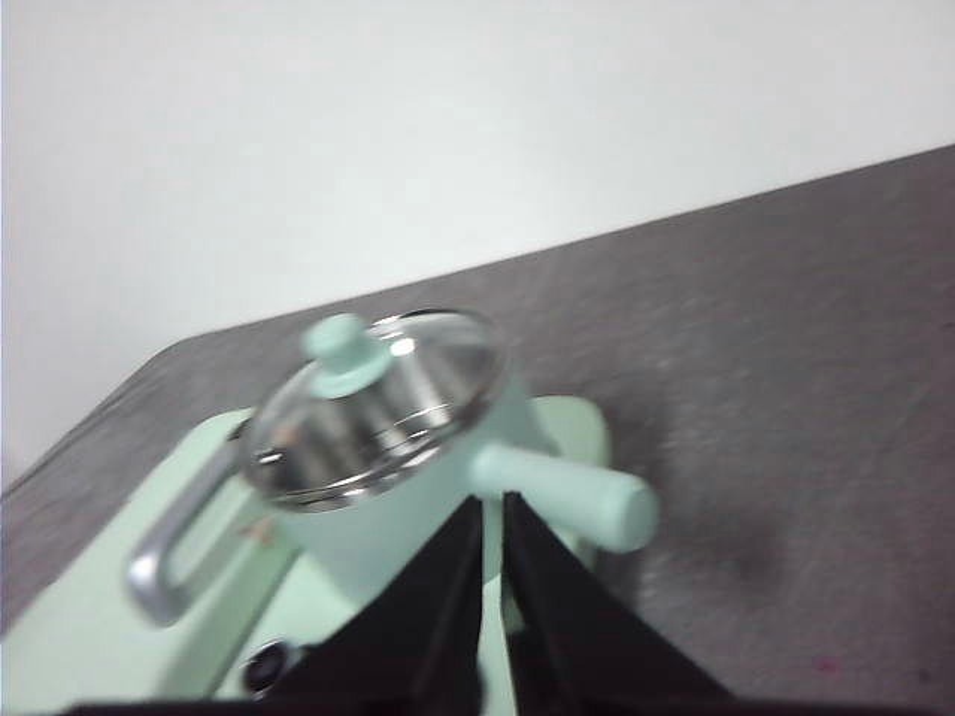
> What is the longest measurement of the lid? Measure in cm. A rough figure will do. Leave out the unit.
14
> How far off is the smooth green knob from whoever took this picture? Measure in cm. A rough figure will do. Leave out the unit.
34
